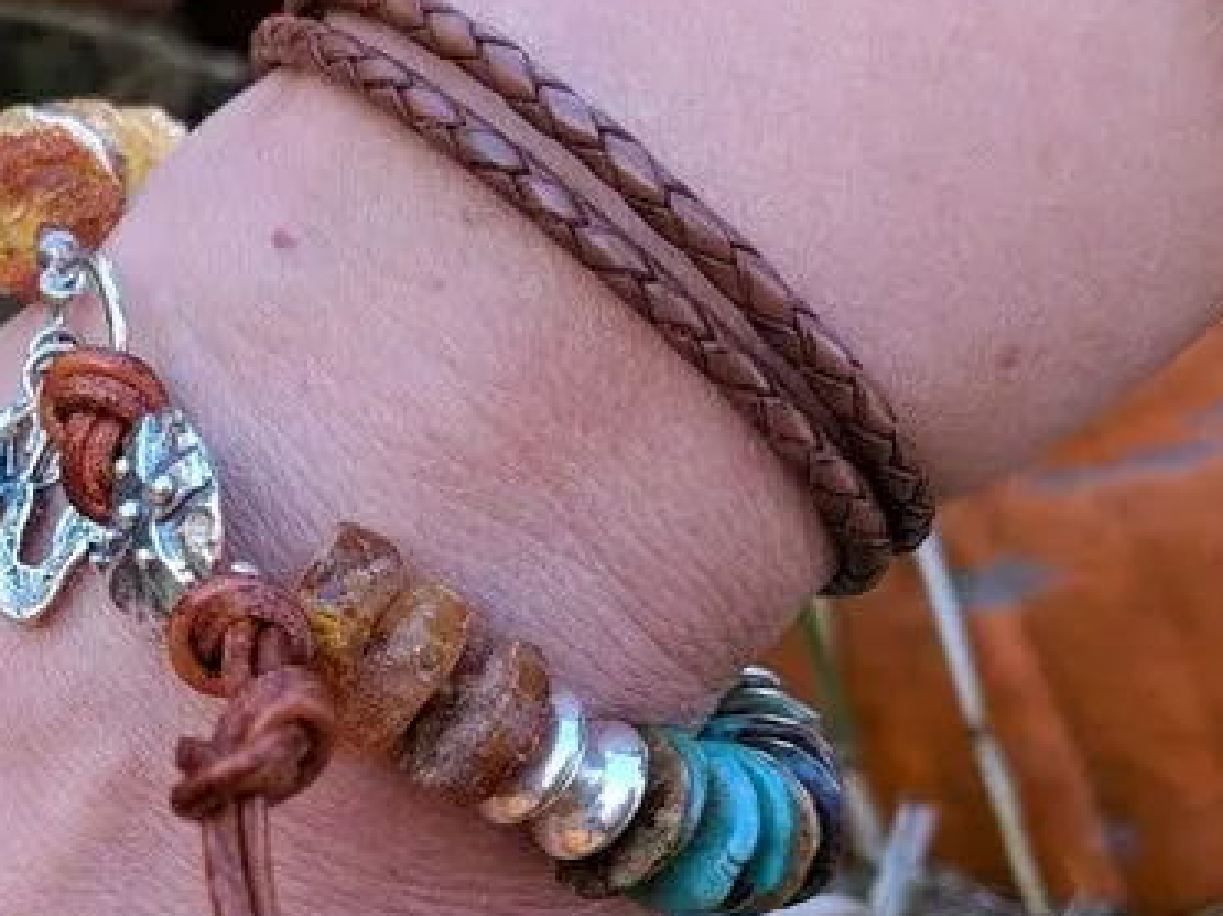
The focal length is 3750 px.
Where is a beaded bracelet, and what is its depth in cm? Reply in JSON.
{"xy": [328, 620], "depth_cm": 26.7}
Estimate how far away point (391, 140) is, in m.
0.278
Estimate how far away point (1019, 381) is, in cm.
27.7
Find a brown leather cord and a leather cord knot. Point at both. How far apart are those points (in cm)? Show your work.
Brown leather cord: pixel (609, 266), depth ≈ 26.7 cm
Leather cord knot: pixel (246, 782), depth ≈ 24.1 cm
Offset in the image plane ≈ 4.5 cm
Depth offset = 26.7 − 24.1 = 2.6 cm
Total distance = √(offset in the image plane² + depth offset²) = √(4.5² + 2.6²) = 5.2 cm
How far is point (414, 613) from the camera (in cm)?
26.7
